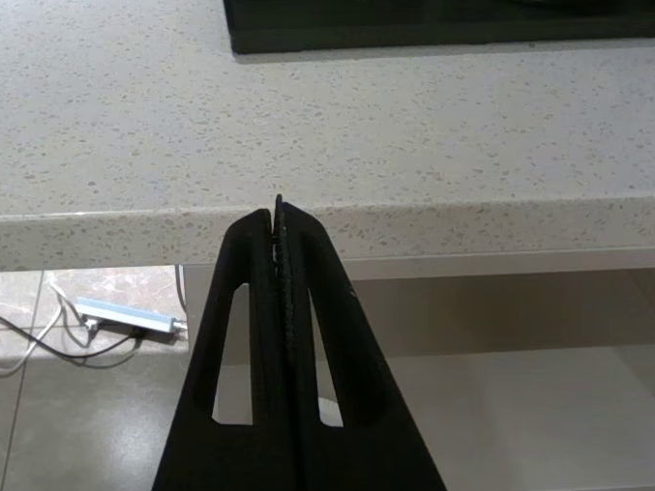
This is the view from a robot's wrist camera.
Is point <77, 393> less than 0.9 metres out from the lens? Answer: no
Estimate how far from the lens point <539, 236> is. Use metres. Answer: Somewhere near 0.354 metres.
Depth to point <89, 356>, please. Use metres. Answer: Around 1.266 metres.
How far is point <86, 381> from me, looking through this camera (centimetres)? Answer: 122.8 centimetres.
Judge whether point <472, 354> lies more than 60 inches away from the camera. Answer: no
